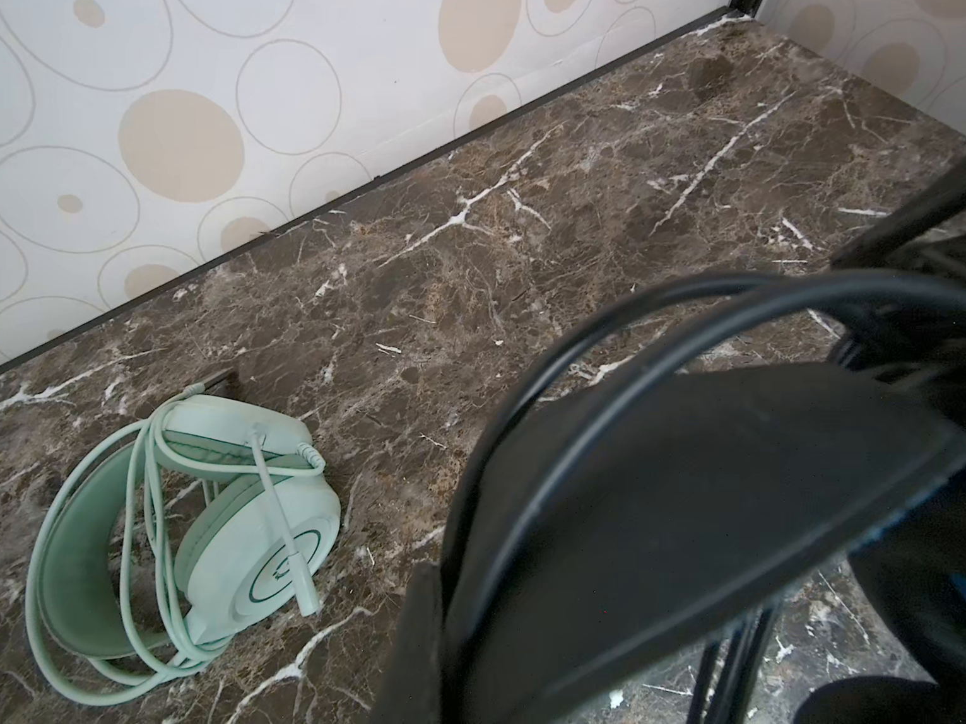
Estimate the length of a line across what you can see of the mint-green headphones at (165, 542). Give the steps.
Real size ≈ 23.4 cm
Edge pixels: (25, 615), (323, 462)
Apparent size = √((323 - 25)² + (615 - 462)²) = 335 px
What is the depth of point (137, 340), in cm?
43.2
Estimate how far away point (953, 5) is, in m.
0.46
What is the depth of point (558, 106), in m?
0.53
